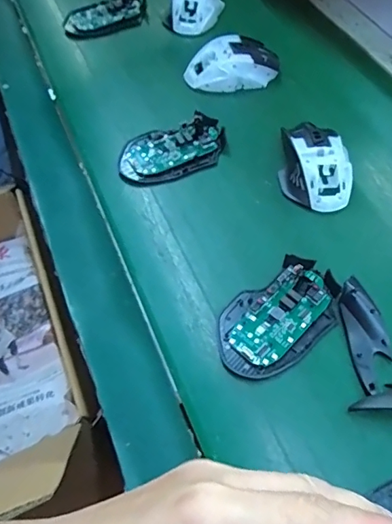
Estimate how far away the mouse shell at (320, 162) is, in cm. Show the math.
Edge pixels: (314, 124), (315, 211)
Real size: about 8.8 cm
Apparent size = sqrt((315 - 314)^2 + (211 - 124)^2) = 87 px
Focal length: about 460 px
Distance = focal length * real size / apparent size = 460 * 8.8 / 87 = 46.5 cm
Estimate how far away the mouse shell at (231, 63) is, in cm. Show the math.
Edge pixels: (183, 75), (280, 63)
Real size: about 11.8 cm
Apparent size = sqrt((280 - 183)^2 + (75 - 63)^2) = 98 px
Distance = focal length * real size / apparent size = 460 * 11.8 / 98 = 55.4 cm
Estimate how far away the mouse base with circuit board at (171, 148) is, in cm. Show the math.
Edge pixels: (119, 175), (224, 129)
Real size: about 11.9 cm
Apparent size = sqrt((224 - 119)^2 + (175 - 129)^2) = 115 px
Distance = focal length * real size / apparent size = 460 * 11.9 / 115 = 47.6 cm
